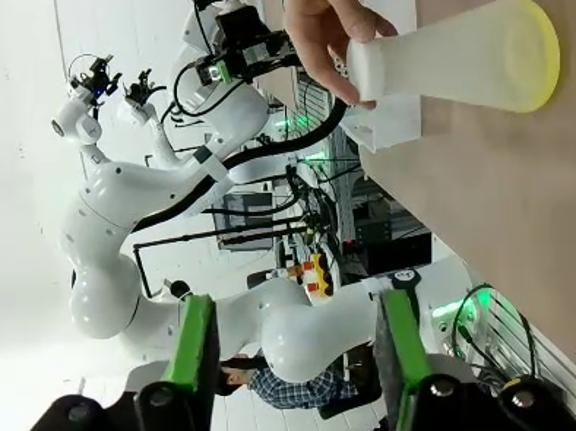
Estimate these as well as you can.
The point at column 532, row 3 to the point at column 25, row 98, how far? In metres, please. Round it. approx 4.56 metres
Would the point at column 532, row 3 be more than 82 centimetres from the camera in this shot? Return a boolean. false
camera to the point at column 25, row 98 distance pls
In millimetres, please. Depth: 4129 millimetres.
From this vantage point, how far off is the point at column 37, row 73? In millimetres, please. The camera is 4059 millimetres from the point at column 37, row 73.
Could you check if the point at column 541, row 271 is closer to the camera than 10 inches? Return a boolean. false
